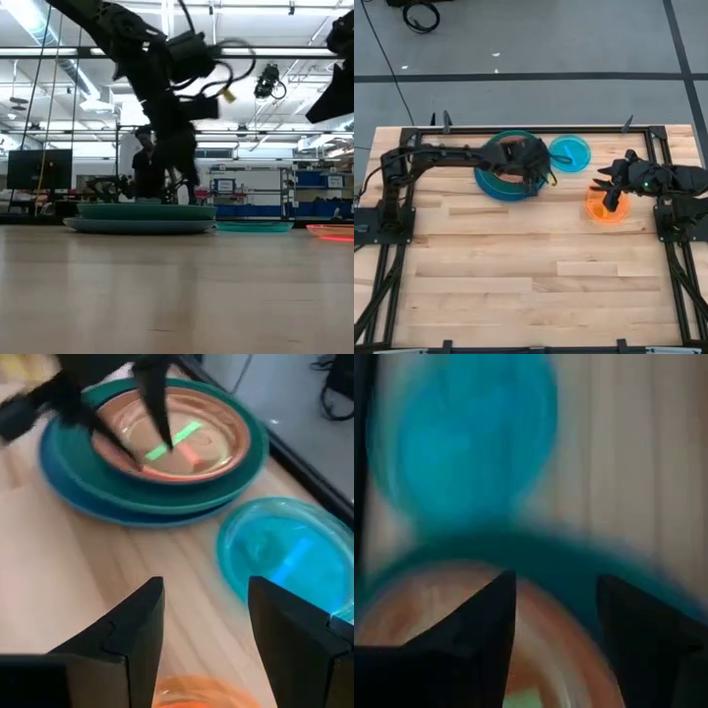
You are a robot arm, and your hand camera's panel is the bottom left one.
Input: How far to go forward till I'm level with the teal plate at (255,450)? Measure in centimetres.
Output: 29.8 cm.
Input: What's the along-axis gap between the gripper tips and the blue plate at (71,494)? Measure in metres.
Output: 0.227 m.
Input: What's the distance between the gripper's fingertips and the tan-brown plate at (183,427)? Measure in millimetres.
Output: 341 mm.
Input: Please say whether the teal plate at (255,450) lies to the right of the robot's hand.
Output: Yep.
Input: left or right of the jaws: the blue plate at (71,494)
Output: Left.
